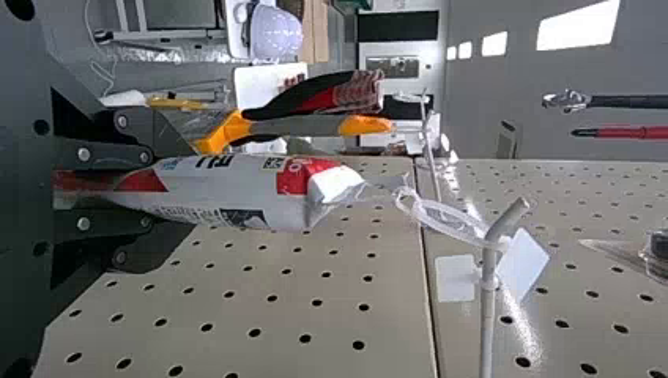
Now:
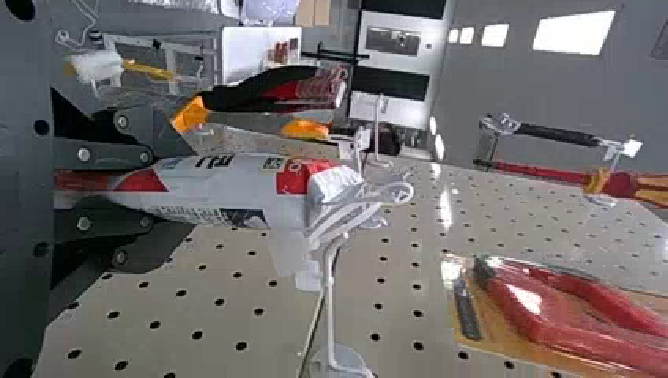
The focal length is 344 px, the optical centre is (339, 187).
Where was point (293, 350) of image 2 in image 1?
out of view
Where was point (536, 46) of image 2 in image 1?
[540, 47]
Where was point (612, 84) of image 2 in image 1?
[630, 70]
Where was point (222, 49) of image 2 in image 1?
[236, 89]
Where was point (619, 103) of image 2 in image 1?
[643, 87]
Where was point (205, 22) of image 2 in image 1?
[214, 72]
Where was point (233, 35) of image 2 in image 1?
[244, 75]
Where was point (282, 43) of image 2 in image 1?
[290, 78]
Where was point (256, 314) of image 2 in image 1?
[355, 349]
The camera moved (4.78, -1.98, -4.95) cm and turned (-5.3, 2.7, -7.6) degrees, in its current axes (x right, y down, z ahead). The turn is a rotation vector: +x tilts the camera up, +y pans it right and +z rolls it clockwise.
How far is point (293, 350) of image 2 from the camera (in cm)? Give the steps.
Match in image 1: out of view, so can't triangulate
Estimated depth ≈ 21.3 cm
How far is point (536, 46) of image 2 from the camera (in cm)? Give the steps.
Match in image 1: (540, 47)
Lens distortion: small
Corrected for the turn = (540, 47) rotated by (5.3, -2.7, 7.6) degrees = (545, 41)
Shift in x = 545 - 536 = 9 px, too small to triangulate
Estimated depth ≈ 278.3 cm
